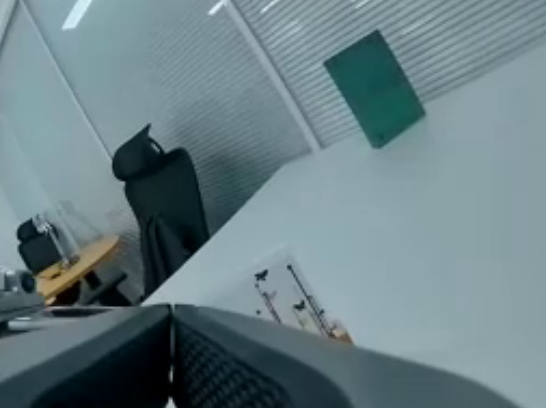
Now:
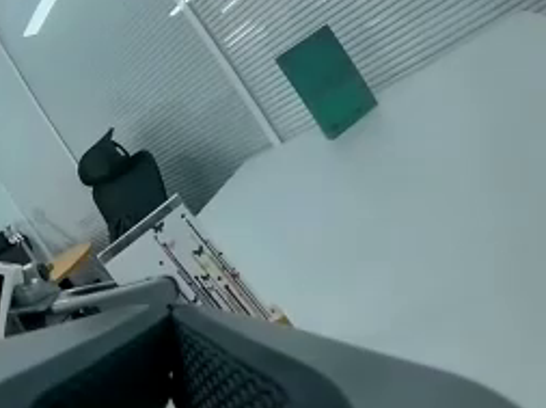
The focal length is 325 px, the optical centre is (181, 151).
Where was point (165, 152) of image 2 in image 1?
[201, 150]
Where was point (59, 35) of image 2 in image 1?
[98, 29]
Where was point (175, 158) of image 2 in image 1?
[212, 157]
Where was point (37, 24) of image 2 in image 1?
[77, 18]
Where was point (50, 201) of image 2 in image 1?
[80, 194]
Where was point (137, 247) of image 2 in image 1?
moved
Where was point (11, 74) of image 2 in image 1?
[50, 66]
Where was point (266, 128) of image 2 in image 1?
[306, 132]
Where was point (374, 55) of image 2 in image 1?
[423, 63]
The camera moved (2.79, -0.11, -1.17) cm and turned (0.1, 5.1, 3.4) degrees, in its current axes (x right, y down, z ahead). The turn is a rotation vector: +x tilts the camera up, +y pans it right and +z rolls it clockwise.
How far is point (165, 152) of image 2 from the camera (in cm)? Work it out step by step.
In image 1: (201, 150)
Lens distortion: small
Without the rotation = (201, 150) rotated by (-0.1, -5.1, -3.4) degrees = (172, 150)
Parallax in x = 172 − 165 = 7 px, too small to triangulate
Estimated depth ≈ 152.1 cm
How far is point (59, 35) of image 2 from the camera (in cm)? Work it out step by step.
In image 1: (98, 29)
Lens distortion: too large to triangulate
Estimated depth ≈ 160.1 cm
